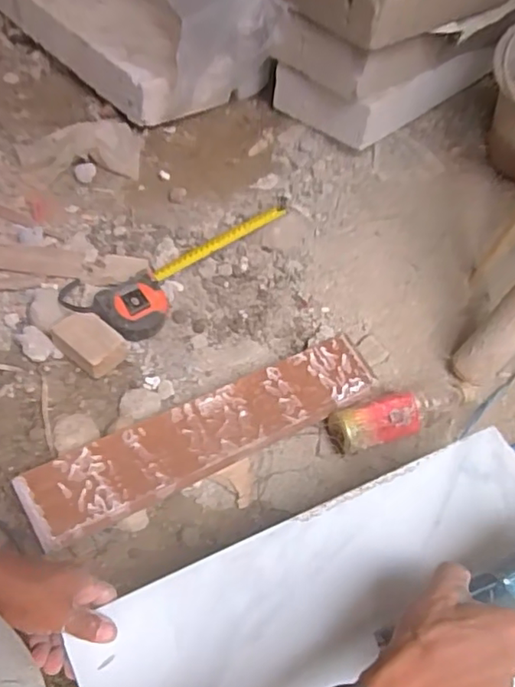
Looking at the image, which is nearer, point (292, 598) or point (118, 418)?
point (292, 598)

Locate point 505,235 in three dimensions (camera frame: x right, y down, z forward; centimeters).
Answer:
(34.1, -14.0, 88.6)

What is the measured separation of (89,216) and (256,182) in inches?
11.27

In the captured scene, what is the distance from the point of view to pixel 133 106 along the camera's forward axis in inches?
40.05

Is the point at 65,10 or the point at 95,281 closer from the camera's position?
the point at 95,281

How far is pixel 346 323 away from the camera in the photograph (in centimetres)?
87.5

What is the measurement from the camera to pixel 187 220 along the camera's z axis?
3.139 feet

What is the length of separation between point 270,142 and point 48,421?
0.661 meters

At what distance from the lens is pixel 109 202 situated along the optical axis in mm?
967

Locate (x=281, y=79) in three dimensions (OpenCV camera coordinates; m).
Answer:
(0.033, -0.446, 1.105)

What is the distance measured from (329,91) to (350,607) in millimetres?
829

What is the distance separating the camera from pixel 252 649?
477mm

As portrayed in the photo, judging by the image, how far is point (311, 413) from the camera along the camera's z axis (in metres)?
0.765

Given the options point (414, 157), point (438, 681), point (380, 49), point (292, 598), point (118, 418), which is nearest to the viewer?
point (438, 681)

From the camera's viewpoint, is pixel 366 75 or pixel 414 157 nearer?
pixel 366 75

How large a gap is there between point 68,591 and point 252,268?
1.937 ft

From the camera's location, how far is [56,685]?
513 millimetres

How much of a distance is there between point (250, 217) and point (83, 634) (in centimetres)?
66.9

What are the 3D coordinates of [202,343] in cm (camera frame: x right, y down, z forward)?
(-8.1, 0.5, 81.1)

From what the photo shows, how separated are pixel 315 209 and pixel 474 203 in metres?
0.273

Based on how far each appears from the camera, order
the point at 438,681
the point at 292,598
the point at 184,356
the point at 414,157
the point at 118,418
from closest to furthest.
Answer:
the point at 438,681 < the point at 292,598 < the point at 118,418 < the point at 184,356 < the point at 414,157

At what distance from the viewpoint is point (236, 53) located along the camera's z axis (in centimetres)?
106.9

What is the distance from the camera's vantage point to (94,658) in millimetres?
453
